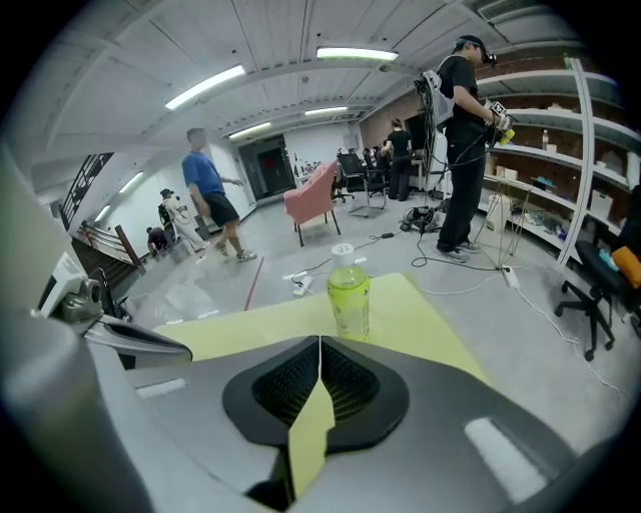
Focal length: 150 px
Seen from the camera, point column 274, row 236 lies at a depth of 2.27 m.
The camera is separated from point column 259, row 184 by 5.01 m.
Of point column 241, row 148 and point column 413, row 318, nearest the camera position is point column 413, row 318.
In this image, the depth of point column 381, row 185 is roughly 2.04 m.
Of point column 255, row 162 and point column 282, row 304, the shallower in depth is point column 282, row 304.
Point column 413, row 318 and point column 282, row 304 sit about 0.35 m from each other.
